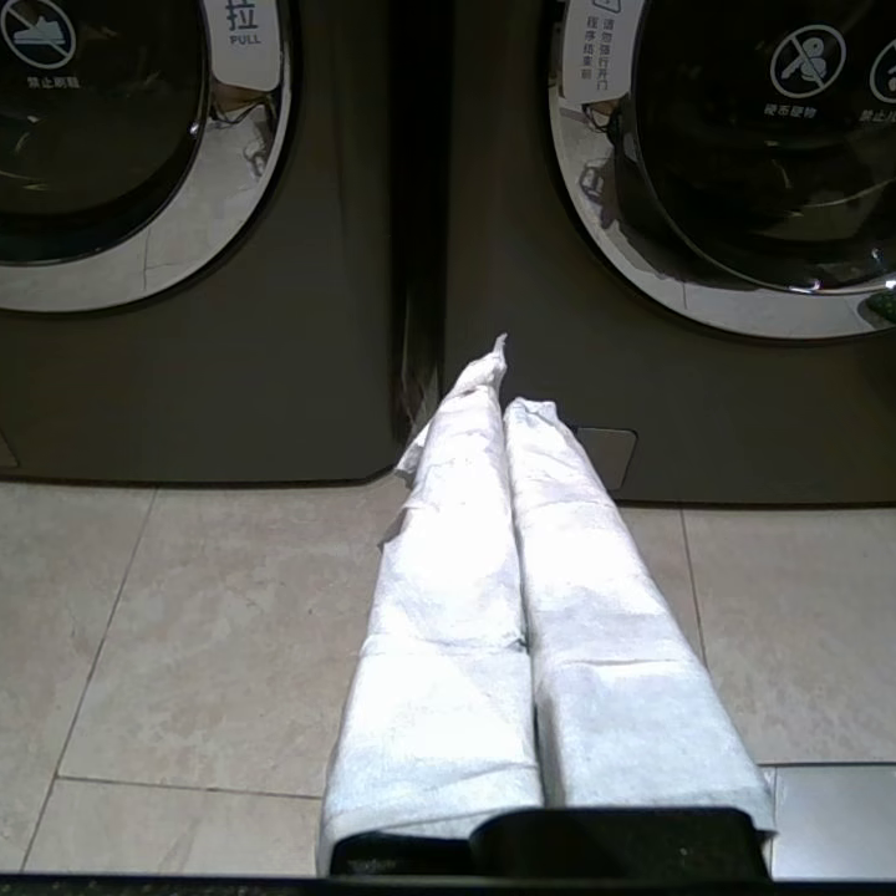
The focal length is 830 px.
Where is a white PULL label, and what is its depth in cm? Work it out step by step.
Location: (594, 76)
Endpoints: (562, 50), (632, 52)
Apparent span = sqrt((632 - 562)^2 + (52 - 50)^2) = 70 px
True span ≈ 5.2 cm
Depth = focal length * true span / apparent span = 830 * 5.2 / 70 = 61.7 cm
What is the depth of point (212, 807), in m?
0.815
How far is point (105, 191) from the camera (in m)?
0.738
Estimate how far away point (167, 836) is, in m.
0.797
